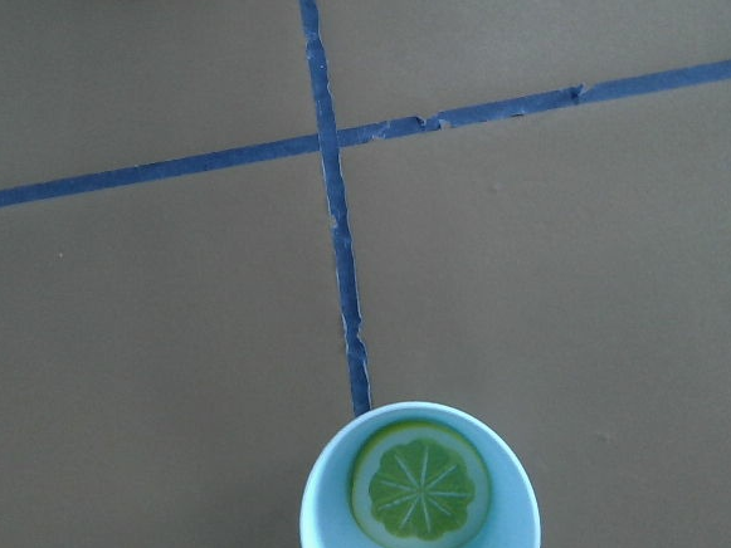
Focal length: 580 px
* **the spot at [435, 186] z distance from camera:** 29 centimetres
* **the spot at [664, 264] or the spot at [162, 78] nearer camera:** the spot at [664, 264]
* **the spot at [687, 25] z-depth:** 30 centimetres
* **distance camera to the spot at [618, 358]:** 27 centimetres
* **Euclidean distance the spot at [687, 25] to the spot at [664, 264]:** 13 centimetres
